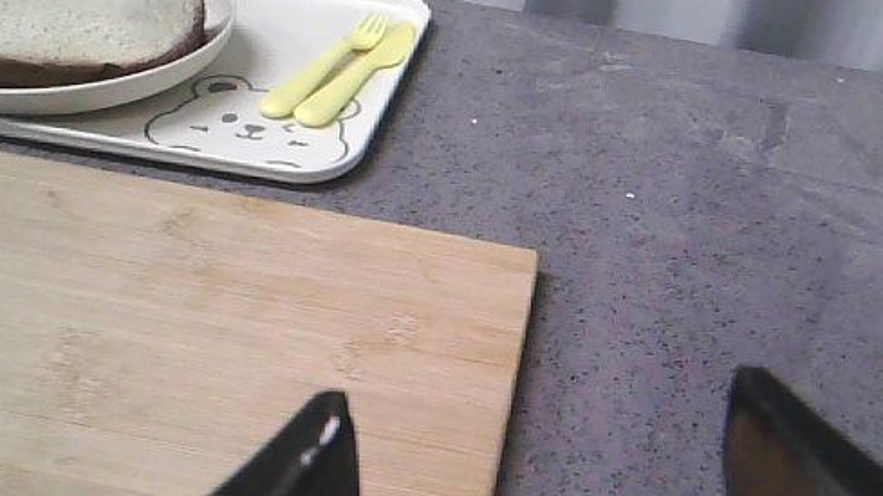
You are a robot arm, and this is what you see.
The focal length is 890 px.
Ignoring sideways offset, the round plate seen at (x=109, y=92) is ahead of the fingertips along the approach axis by 37.9cm.
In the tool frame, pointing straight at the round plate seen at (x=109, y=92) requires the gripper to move down.
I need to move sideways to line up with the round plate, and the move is 23.6cm left.
